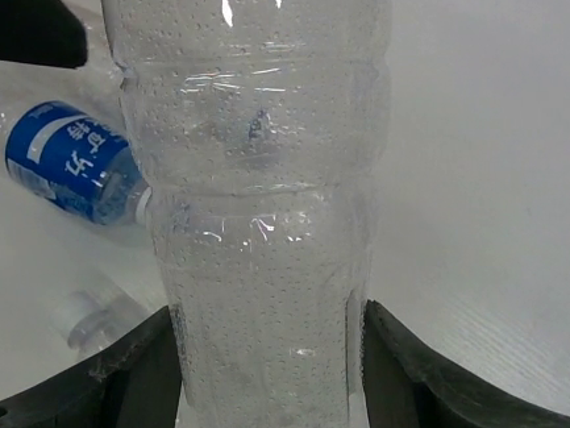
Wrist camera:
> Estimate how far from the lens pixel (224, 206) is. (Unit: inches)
5.5 inches
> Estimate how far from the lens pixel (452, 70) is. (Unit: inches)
14.1 inches
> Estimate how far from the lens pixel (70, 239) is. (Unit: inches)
14.8 inches
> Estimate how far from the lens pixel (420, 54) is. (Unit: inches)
14.4 inches
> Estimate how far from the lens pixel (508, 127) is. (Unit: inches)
13.6 inches
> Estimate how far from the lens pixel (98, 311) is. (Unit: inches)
13.0 inches
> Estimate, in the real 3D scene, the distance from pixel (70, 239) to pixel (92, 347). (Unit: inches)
3.5 inches
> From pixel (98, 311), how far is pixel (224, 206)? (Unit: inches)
8.9 inches
